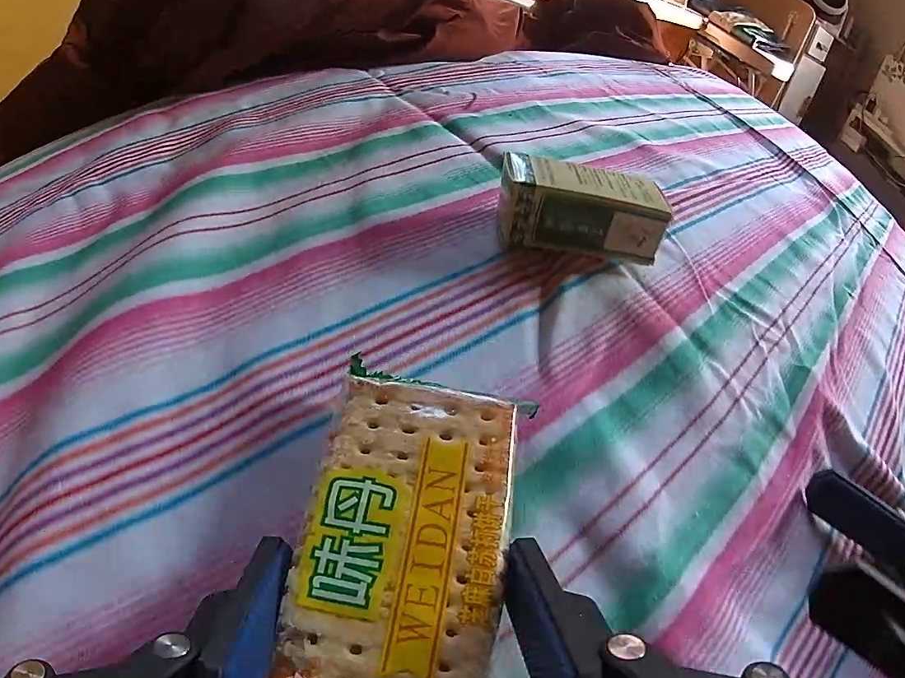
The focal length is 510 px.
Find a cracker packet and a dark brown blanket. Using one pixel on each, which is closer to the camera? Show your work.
Cracker packet: pixel (391, 606), depth ≈ 10.2 cm
Dark brown blanket: pixel (244, 11), depth ≈ 22.3 cm
Depths: 10.2 < 22.3
Answer: cracker packet
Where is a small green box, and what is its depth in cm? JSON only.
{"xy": [556, 204], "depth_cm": 18.3}
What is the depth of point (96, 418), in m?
0.136
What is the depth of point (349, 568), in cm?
10.6
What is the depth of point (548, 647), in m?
0.082
